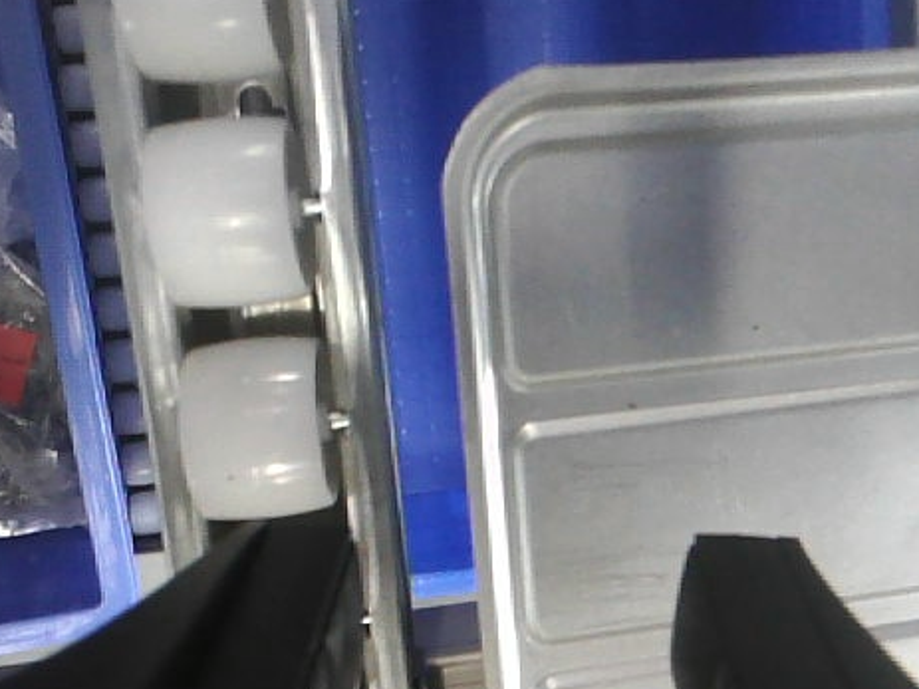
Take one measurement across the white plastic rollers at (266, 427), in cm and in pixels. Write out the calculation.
True size: about 2.4 cm
Edges: (180, 438), (322, 420)
Apparent size = sqrt((322 - 180)^2 + (438 - 420)^2) = 143 px
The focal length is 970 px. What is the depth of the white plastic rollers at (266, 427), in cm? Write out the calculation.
Depth = focal length * true size / apparent size = 970 * 2.4 / 143 = 16.3 cm
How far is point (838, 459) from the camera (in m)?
0.172
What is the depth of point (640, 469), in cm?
16.7
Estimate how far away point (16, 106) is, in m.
0.526
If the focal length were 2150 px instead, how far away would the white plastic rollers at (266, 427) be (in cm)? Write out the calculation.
Depth = focal length * true size / apparent size = 2150 * 2.4 / 143 = 36.1 cm
